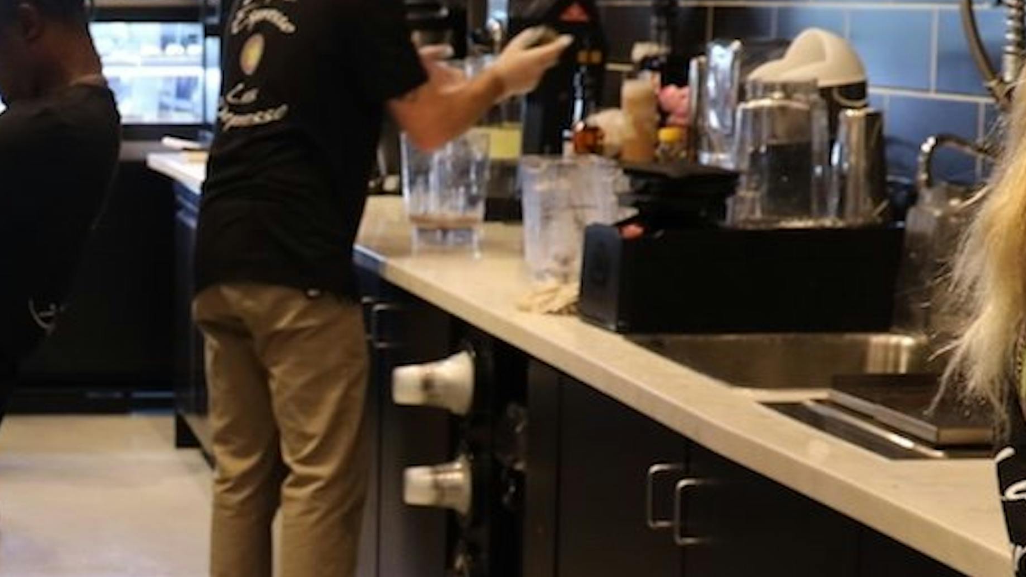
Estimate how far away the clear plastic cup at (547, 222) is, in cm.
446.5
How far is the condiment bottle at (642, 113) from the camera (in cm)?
499.2
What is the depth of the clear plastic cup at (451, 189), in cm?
525.4
